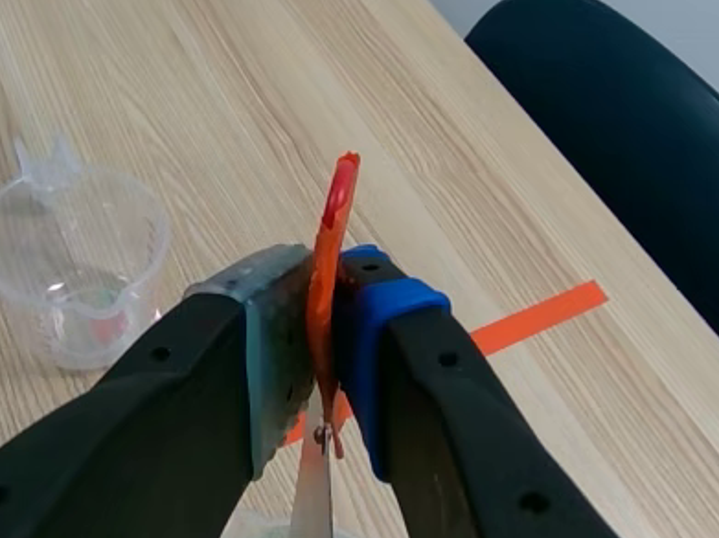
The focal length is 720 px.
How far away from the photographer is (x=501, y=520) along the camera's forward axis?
0.207ft

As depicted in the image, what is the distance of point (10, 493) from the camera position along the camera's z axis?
0.213 feet

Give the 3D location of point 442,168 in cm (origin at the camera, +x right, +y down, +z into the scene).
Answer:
(6.6, -8.0, 57.0)

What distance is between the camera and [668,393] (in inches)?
19.18

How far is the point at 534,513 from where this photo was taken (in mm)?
65

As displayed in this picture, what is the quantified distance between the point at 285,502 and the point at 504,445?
34.4 centimetres

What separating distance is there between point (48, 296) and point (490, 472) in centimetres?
41.9

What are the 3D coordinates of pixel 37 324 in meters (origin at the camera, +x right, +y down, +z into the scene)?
(-0.159, 0.027, 0.362)

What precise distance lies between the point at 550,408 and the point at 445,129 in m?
0.251

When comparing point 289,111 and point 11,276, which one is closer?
point 11,276

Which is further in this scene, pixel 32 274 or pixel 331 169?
pixel 331 169

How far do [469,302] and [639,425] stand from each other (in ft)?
0.453

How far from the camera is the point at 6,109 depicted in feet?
1.694

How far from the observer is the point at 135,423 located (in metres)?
0.076

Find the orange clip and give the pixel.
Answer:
[335,234]

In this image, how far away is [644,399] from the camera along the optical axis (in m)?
0.480

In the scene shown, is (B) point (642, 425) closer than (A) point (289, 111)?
Yes

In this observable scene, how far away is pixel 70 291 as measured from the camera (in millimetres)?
444
